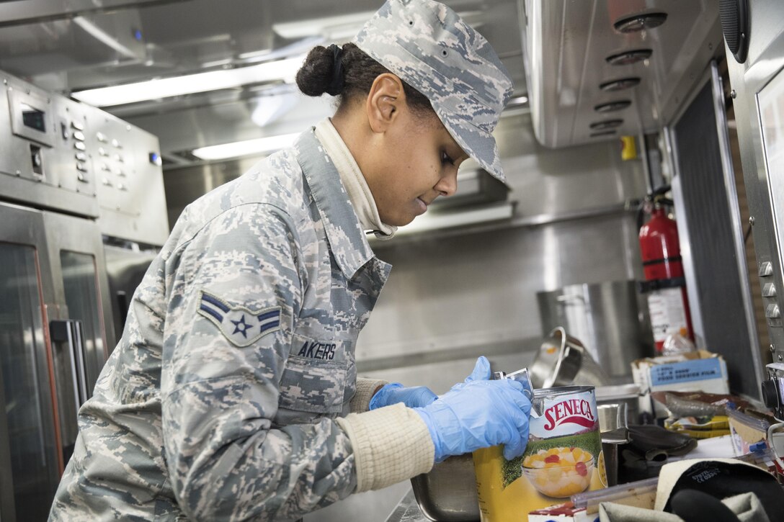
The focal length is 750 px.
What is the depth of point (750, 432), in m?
1.302
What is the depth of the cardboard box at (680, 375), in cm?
215.8
